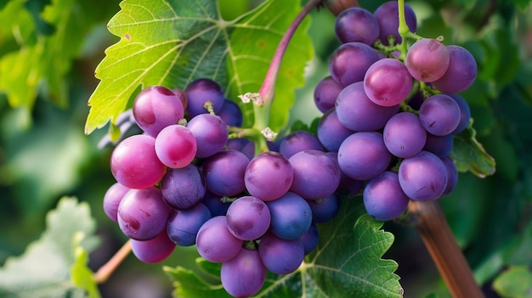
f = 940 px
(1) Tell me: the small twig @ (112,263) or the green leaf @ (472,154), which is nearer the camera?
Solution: the green leaf
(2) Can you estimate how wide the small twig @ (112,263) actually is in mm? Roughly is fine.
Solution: approx. 6 mm
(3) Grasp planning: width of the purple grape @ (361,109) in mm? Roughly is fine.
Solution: approx. 20 mm
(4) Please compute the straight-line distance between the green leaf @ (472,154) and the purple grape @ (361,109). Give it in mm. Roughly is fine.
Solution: approx. 63 mm
